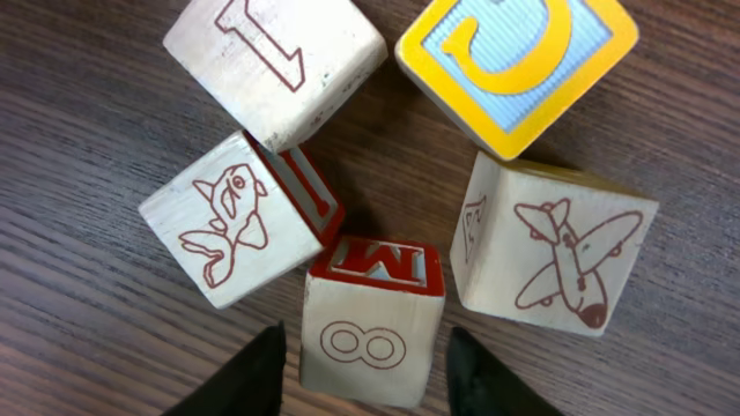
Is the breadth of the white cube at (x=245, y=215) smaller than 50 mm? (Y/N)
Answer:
Y
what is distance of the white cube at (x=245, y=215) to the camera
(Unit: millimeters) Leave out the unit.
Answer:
77
